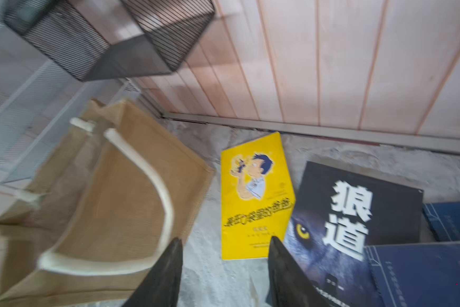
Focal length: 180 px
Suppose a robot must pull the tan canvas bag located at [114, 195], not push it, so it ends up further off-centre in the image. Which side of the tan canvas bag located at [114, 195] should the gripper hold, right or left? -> left
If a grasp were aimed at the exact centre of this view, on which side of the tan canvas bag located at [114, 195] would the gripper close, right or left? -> right
